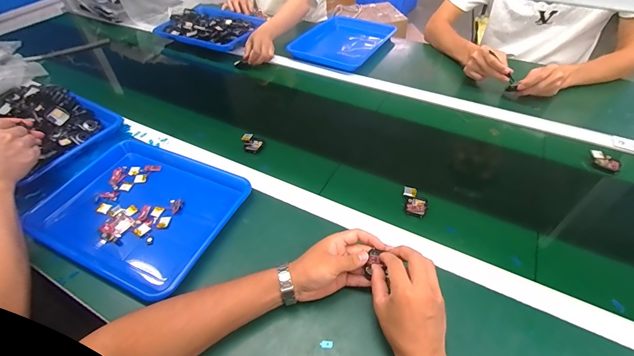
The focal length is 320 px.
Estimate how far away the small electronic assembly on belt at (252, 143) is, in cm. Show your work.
Opposite edges: (241, 140), (263, 140)
Physical size: about 4.8 cm
Size in pixels = 263 - 241 = 22 px
Depth = focal length * physical size / size in pixels = 320 * 4.8 / 22 = 69.8 cm
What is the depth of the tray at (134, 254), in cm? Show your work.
Opposite edges: (44, 198), (184, 278)
Physical size: about 29.2 cm
Size in pixels = sqrt((184 - 44)^2 + (278 - 198)^2) = 161 px
Depth = focal length * physical size / size in pixels = 320 * 29.2 / 161 = 58.0 cm
